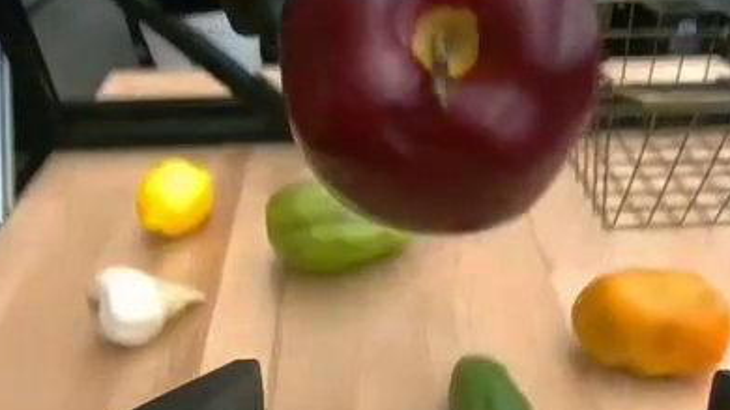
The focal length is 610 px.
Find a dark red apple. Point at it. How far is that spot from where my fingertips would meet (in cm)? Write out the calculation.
Where the fingertips would meet: at (497, 388), depth ≈ 10.9 cm
Dark red apple: at (438, 45), depth ≈ 11.4 cm
Ahead = object depth - fingertip depth = 11.4 - 10.9 = 0.5 cm
Right of the fingertips ≈ -1.0 cm
Down from the fingertips ≈ -6.3 cm
Straight-line distance = √(ahead² + right² + down²) = √(0.5² + (-1.0)² + (-6.3)²) = 6.4 cm
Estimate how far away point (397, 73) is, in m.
0.11
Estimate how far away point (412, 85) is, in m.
0.11
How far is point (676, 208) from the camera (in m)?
0.51
